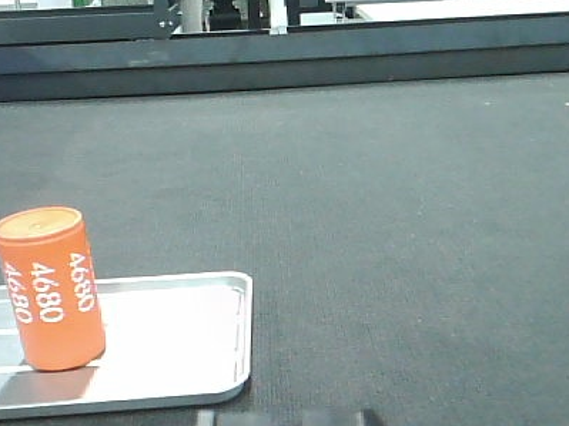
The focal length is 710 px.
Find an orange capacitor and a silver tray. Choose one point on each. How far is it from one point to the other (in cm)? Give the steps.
Orange capacitor: pixel (49, 289), depth ≈ 37.6 cm
Silver tray: pixel (181, 349), depth ≈ 41.0 cm
Difference in the image plane ≈ 7.4 cm
Depth difference = 41.0 - 37.6 = 3.4 cm
Total distance = sqrt(difference in the image plane^2 + depth difference^2) = sqrt(7.4^2 + 3.4^2) = 8.1 cm
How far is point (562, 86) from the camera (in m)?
0.984
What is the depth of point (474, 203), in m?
0.605
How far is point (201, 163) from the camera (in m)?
0.761
